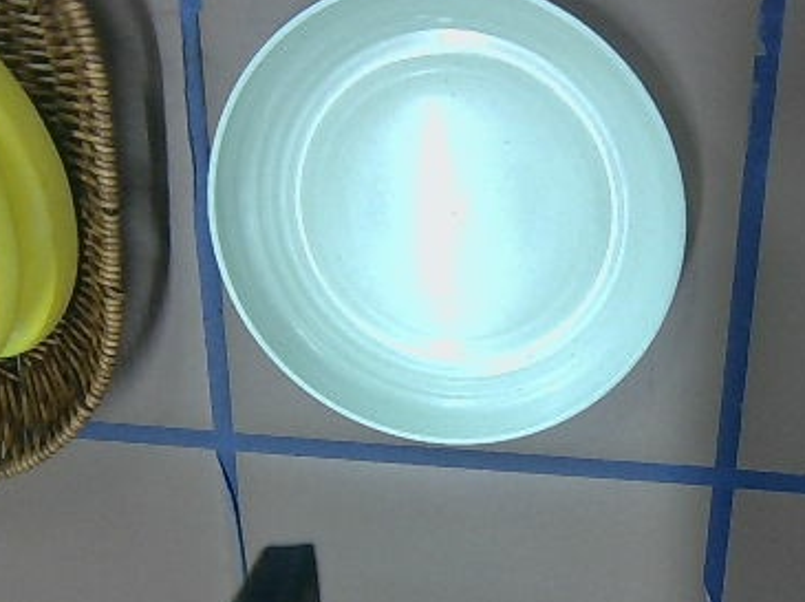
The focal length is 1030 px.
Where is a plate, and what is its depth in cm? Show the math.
Location: (451, 212)
Edges: (210, 208), (684, 208)
Apparent size = 684 − 210 = 474 px
Real size ≈ 19.7 cm
Distance = focal length × real size ÷ apparent size = 1030 × 19.7 ÷ 474 = 42.8 cm
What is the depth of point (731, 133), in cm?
42.4
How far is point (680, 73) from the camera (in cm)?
41.8
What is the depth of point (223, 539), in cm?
51.3
